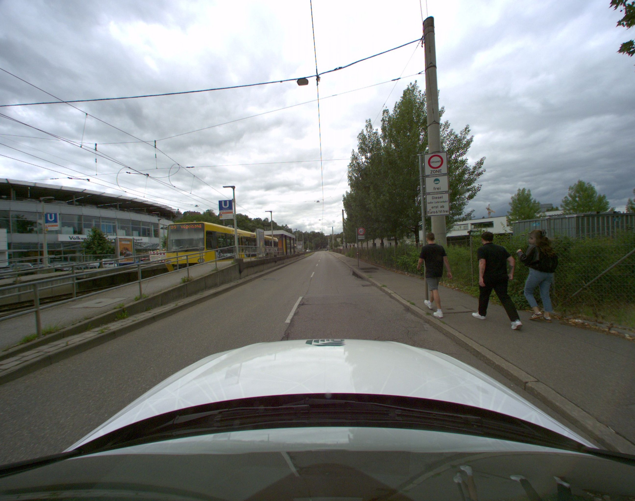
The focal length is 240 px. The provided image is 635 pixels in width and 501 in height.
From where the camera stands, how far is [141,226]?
48.1 m

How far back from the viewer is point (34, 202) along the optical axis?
35227 millimetres

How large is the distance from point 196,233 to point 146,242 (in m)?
45.0

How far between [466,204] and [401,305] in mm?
11199

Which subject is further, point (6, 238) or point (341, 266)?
point (6, 238)

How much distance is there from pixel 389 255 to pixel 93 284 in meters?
18.4

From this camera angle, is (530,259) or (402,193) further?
(402,193)

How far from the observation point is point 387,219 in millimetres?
15185

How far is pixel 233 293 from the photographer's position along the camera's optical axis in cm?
917

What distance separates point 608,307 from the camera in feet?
16.0

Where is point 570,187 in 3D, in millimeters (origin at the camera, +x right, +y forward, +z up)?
(39485, 37767, 9646)

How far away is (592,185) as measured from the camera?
35.5m

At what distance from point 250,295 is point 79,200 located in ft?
187

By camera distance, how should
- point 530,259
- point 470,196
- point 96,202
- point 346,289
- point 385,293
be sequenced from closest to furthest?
point 530,259, point 385,293, point 346,289, point 470,196, point 96,202

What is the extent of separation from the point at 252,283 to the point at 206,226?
5.57 metres

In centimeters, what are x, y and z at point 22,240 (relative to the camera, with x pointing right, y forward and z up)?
(-4241, 3369, 119)

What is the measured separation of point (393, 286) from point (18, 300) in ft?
51.6

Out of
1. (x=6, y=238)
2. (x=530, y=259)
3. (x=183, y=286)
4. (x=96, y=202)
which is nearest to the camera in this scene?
(x=530, y=259)

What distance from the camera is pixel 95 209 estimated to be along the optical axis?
40.4 m

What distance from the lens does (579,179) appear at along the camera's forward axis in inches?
1458

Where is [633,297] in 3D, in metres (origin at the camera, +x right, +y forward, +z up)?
(6.50, 4.95, -0.99)

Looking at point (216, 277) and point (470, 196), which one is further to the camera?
point (470, 196)

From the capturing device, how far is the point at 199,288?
854 cm
